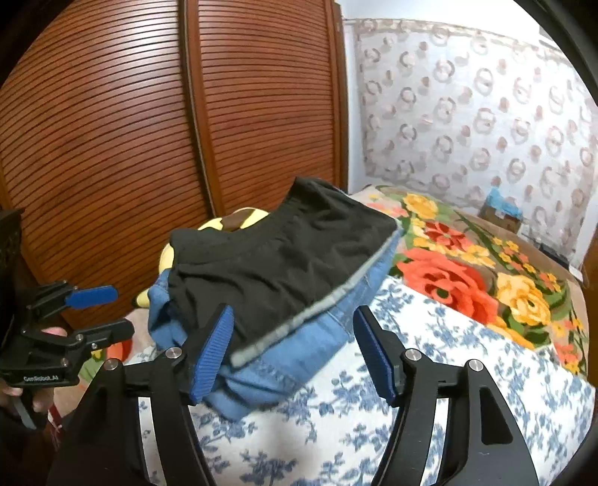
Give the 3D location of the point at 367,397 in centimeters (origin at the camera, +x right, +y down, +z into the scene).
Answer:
(7.7, 15.4, 19.1)

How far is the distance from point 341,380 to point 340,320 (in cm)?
7.6

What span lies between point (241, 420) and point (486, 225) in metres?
1.317

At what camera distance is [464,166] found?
4.398ft

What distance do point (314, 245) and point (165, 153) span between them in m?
0.620

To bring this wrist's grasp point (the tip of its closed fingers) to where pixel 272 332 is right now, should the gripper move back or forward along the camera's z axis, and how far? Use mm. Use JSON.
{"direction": "forward", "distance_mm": 33}

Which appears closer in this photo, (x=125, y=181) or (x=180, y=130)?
(x=125, y=181)

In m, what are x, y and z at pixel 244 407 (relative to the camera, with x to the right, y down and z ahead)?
(-0.046, 0.152, 0.177)

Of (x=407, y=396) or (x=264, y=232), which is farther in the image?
(x=264, y=232)

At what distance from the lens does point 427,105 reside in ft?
4.314

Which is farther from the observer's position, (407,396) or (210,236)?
(210,236)

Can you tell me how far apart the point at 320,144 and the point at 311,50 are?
46.7 cm

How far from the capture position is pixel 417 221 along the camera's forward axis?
963 millimetres

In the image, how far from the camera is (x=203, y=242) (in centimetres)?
22.6

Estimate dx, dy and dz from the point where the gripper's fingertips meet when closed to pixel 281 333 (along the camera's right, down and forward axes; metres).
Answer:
(-0.010, 0.029, 0.038)

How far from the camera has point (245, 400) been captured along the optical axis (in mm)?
178

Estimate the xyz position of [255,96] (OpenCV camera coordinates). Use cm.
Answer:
(-13.1, -53.1, 67.4)

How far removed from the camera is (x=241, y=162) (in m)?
0.752

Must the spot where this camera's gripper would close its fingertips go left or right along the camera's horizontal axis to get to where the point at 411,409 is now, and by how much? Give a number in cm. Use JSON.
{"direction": "right", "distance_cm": 3.4}

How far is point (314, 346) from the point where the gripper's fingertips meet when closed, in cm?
7.3

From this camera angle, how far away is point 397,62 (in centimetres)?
125.8

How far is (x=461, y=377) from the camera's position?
6.0 cm

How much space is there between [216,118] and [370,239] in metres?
0.646

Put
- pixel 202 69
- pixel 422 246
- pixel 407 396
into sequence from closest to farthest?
pixel 407 396 < pixel 202 69 < pixel 422 246

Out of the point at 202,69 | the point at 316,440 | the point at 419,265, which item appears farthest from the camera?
the point at 419,265

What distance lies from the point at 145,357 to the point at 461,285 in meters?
0.866

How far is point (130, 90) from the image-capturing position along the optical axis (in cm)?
41.5
